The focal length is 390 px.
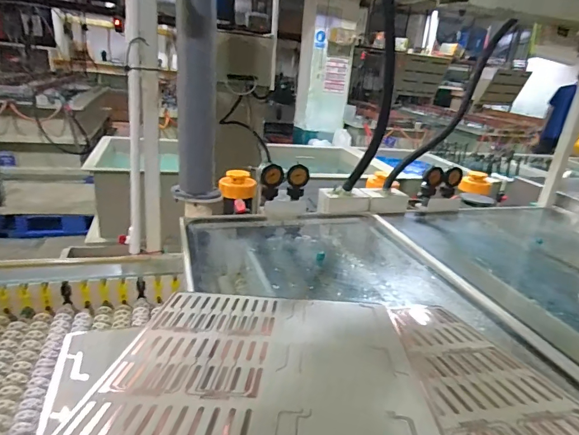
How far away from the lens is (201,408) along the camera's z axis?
1.512 feet

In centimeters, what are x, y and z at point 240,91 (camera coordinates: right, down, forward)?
(-26.7, -69.7, 222.2)

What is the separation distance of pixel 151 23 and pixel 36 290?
2.439 ft

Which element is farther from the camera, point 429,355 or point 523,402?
point 429,355

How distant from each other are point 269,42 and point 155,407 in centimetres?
206.5

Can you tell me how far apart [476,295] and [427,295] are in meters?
0.115

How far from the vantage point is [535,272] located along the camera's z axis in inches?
43.52

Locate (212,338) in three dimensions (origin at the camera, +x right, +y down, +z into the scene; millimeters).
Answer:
(-123, 197, 622)

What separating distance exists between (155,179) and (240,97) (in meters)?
1.218

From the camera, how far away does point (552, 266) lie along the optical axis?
1.138 meters

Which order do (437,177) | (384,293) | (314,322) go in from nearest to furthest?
1. (314,322)
2. (384,293)
3. (437,177)

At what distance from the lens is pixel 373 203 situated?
1.358 meters

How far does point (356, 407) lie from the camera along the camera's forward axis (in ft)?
1.516

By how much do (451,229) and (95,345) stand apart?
1.097 meters

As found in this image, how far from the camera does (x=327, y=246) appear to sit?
118.9 centimetres

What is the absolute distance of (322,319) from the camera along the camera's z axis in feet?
2.274

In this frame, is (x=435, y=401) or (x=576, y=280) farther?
(x=576, y=280)

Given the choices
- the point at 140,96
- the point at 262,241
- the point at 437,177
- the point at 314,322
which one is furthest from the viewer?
the point at 437,177

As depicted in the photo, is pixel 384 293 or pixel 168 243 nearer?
pixel 384 293

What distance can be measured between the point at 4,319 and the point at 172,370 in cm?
69.0

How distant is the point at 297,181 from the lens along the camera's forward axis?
4.277 feet

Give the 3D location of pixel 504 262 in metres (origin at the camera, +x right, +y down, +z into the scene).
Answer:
(0.665, 0.142, 1.161)

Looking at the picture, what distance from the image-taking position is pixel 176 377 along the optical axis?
1.710 feet
